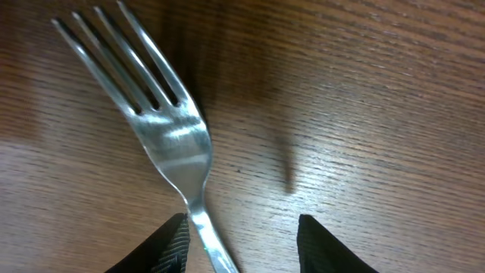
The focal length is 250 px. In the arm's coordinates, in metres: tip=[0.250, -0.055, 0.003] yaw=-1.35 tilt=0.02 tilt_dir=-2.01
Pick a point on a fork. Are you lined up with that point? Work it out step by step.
Fork: at (169, 127)
Going straight down, the gripper lands at: (239, 199)
Error right in the image ≈ -0.026 m
Error up in the image ≈ 0.036 m
Image right, in the arm's axes = (cos(yaw), sin(yaw)) = (cos(-1.35), sin(-1.35)) = (0.219, -0.976)
Image up, in the arm's axes = (-sin(yaw), cos(yaw)) = (0.976, 0.219)
Move = error right × image right + error up × image up = -0.026 × (0.219, -0.976) + 0.036 × (0.976, 0.219) = (0.029, 0.033) m
Goal = tip + move = (0.250, -0.055) + (0.029, 0.033) = (0.279, -0.022) m
Distance to move = √(0.029² + 0.033²) = 0.044 m
Lined up (within 0.02 m)? 0.044 ≥ 0.02, so no
